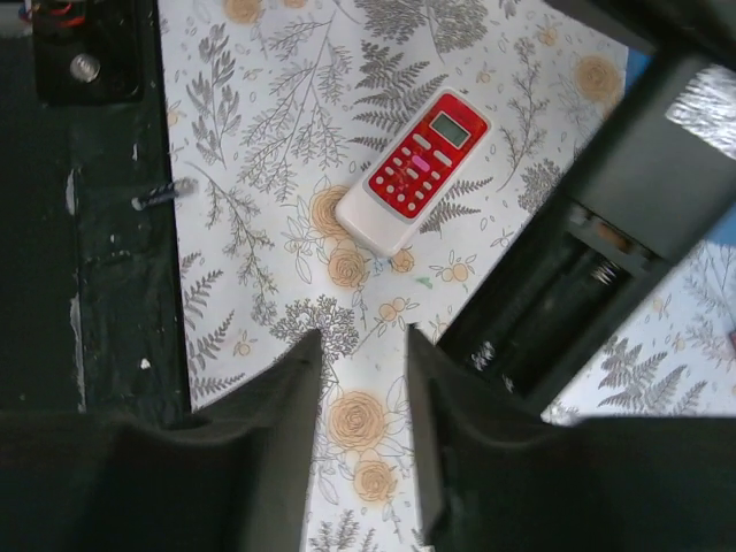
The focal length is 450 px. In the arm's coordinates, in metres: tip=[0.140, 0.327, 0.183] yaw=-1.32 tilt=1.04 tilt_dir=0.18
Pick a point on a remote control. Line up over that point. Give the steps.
Remote control: at (384, 209)
Spot straight below the gripper: (341, 348)
Error right in the image ≈ 0.027 m
Error up in the image ≈ 0.095 m
Image right, in the arm's axes = (cos(yaw), sin(yaw)) = (cos(-1.32), sin(-1.32)) = (0.248, -0.969)
Image up, in the arm's axes = (-sin(yaw), cos(yaw)) = (0.969, 0.248)
Move = error right × image right + error up × image up = 0.027 × (0.248, -0.969) + 0.095 × (0.969, 0.248) = (0.099, -0.003) m
Goal = tip + move = (0.140, 0.327) + (0.099, -0.003) = (0.239, 0.324) m
Length of the move = √(0.099² + (-0.003)²) = 0.099 m
Lined up before the move (within 0.02 m)? 0.099 ≥ 0.02, so no
